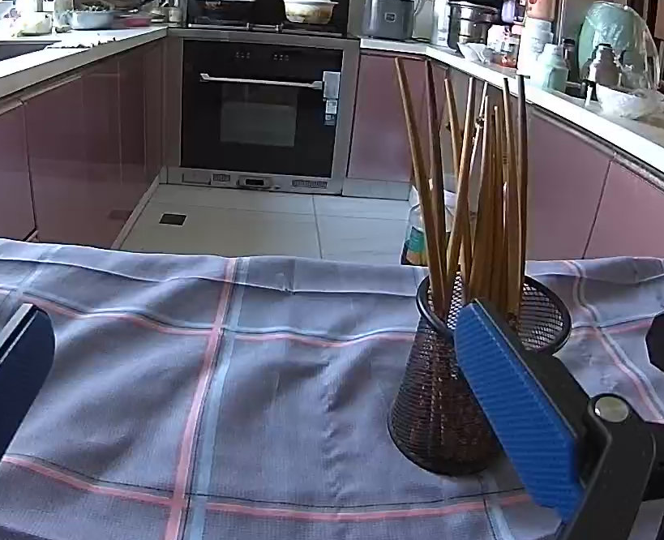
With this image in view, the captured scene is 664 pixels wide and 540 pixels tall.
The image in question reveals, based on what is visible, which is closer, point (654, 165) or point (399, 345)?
point (399, 345)

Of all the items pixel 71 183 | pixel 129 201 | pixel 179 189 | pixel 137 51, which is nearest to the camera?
pixel 71 183

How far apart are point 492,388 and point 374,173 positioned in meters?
2.412

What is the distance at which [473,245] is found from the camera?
29.4 cm

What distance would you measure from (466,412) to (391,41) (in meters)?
2.209

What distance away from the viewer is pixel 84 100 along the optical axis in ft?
3.895

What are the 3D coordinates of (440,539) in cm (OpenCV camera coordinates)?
(6.2, 14.7, 23.7)

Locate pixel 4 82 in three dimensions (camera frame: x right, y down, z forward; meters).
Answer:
(-0.619, -0.335, 0.747)

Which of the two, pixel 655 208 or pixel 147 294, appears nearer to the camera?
pixel 147 294

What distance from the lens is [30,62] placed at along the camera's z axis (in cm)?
88.0

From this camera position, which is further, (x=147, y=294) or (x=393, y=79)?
(x=393, y=79)

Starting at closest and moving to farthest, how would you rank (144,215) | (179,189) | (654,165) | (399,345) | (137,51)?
(399,345), (654,165), (137,51), (144,215), (179,189)

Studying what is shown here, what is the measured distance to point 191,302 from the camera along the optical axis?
1.264 feet

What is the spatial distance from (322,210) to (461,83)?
2.856 feet

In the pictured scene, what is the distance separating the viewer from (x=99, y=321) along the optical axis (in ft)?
1.111

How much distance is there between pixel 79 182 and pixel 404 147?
1615 mm

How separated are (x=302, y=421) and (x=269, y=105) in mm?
2134

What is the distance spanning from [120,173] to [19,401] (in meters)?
1.740

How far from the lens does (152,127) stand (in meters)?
2.026

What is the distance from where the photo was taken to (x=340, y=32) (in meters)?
2.354

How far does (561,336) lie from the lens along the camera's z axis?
24.8cm

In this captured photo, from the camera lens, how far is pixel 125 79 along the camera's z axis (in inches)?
60.38

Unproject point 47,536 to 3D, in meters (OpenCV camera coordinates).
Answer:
(-0.130, 0.142, 0.193)
